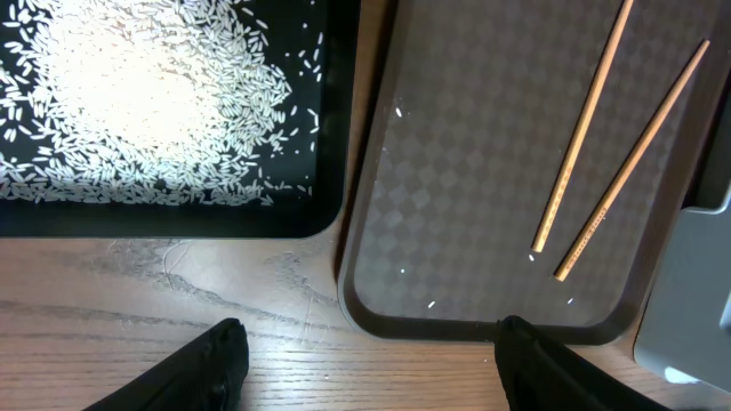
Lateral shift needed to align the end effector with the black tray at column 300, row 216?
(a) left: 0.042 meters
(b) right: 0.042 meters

(a)

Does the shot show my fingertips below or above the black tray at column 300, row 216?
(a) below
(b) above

(a)

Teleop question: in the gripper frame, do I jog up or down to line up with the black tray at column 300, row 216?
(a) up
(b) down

(b)

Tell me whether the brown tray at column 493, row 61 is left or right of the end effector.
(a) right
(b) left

(a)

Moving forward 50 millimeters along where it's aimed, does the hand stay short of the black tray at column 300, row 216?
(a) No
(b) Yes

(b)

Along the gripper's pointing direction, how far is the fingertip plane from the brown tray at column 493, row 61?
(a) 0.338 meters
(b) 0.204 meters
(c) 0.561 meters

(b)

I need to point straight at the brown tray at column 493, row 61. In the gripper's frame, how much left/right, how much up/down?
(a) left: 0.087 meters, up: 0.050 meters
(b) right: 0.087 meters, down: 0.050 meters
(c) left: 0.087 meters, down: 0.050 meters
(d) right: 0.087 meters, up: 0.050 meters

(d)

